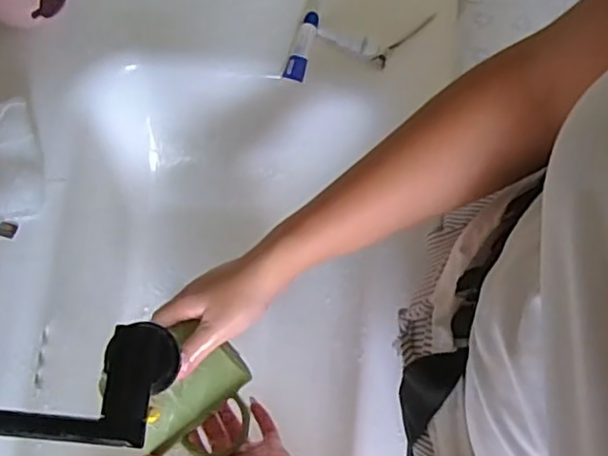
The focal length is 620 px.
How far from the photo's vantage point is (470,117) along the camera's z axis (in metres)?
0.38

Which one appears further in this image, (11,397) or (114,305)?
(114,305)

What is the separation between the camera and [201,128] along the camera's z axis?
0.64m

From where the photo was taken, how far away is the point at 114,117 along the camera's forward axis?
0.61m

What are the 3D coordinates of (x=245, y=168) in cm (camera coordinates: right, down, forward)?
(-6.3, -6.2, 66.2)

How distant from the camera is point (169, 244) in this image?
2.199 feet

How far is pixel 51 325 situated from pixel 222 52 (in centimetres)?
30.8

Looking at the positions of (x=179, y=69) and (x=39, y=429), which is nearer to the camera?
(x=39, y=429)

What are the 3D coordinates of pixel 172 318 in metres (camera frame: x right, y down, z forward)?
(-0.108, 0.074, 0.504)

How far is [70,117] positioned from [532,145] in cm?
41.8

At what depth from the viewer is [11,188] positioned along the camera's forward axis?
55.0cm

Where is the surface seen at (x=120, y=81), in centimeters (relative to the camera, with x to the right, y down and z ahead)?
(-17.8, -14.1, 60.3)

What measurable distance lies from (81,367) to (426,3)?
1.607 ft

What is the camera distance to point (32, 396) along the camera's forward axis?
53.4 cm

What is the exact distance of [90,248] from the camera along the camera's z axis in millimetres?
616

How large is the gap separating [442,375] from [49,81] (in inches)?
17.45

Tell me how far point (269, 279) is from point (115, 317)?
24.4 cm

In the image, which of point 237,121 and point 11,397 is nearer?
point 11,397

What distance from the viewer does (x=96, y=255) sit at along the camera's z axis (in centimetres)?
62.1

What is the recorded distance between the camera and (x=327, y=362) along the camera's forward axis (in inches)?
23.63

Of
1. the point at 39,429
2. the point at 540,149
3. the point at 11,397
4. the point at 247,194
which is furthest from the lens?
the point at 247,194

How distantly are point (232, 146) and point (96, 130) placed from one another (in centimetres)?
13.6

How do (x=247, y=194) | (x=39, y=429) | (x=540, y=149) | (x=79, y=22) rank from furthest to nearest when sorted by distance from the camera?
(x=247, y=194) > (x=79, y=22) > (x=540, y=149) > (x=39, y=429)
